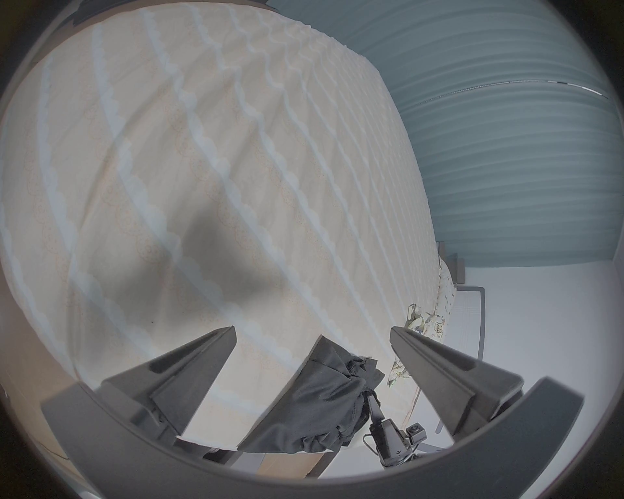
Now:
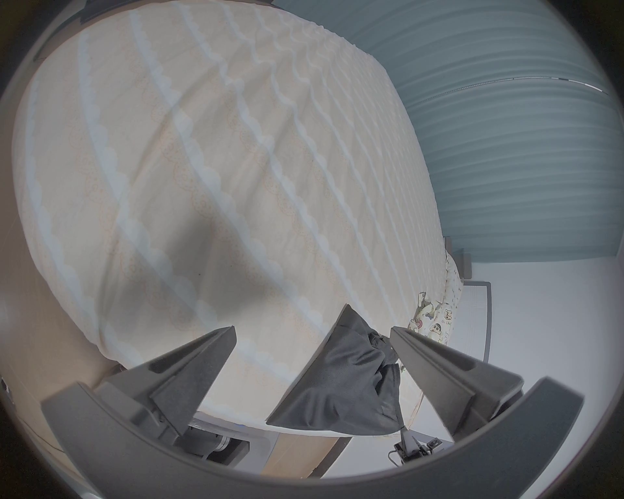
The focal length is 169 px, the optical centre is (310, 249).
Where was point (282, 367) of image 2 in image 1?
[249, 401]
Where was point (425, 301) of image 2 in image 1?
[415, 313]
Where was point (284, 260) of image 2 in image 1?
[244, 300]
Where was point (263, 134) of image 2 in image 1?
[218, 157]
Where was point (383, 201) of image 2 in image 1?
[368, 217]
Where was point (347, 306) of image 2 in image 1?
[321, 337]
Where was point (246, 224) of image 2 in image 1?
[197, 266]
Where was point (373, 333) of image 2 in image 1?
[353, 360]
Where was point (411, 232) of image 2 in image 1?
[401, 244]
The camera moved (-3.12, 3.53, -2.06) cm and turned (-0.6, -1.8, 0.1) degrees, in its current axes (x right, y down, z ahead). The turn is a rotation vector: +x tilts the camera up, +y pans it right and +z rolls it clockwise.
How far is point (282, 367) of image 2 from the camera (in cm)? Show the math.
Same point in image 1: (249, 401)
Lens distortion: too large to triangulate
Depth by eye ≈ 16.6 cm
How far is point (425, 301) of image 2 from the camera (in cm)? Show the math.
Same point in image 1: (415, 313)
Lens distortion: too large to triangulate
Depth by eye ≈ 55.7 cm
